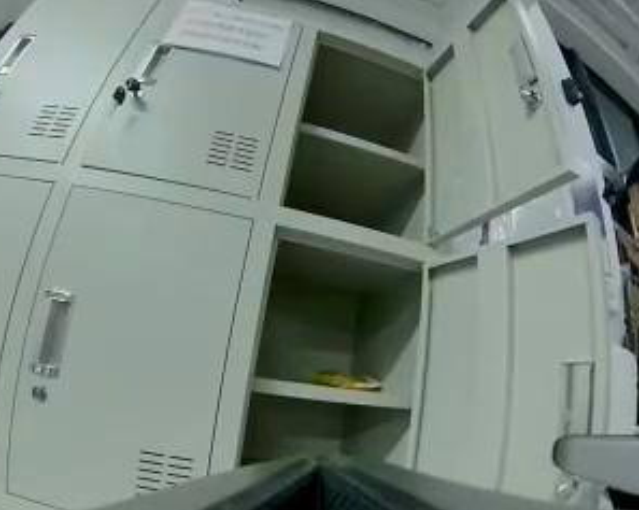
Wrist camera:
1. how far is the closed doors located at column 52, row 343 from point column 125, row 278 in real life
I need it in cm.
12.4 cm
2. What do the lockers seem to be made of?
Painted metal
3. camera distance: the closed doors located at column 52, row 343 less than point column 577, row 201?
yes
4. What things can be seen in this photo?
There are grey lockers with open and closed doors, keys, a sheet of paper, and a small yellow item on a shelf.
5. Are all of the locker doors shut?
No, two of the doors on the right are open.
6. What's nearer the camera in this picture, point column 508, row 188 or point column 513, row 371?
point column 513, row 371
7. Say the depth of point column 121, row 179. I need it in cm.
41.4 cm
